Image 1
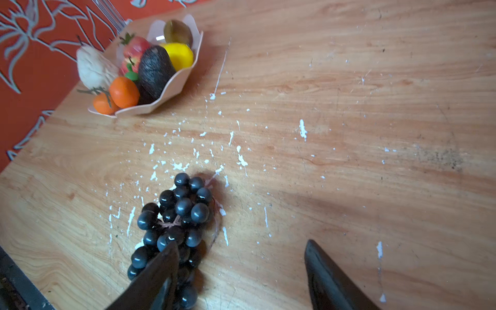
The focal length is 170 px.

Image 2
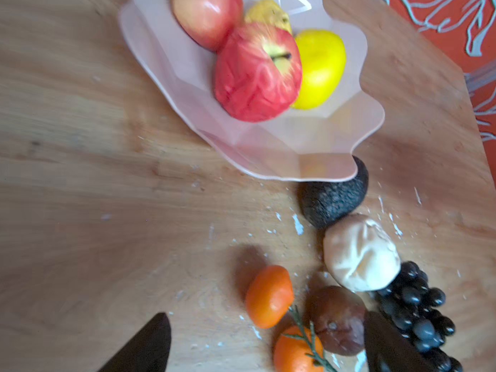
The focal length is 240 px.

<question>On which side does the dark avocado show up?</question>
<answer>right</answer>
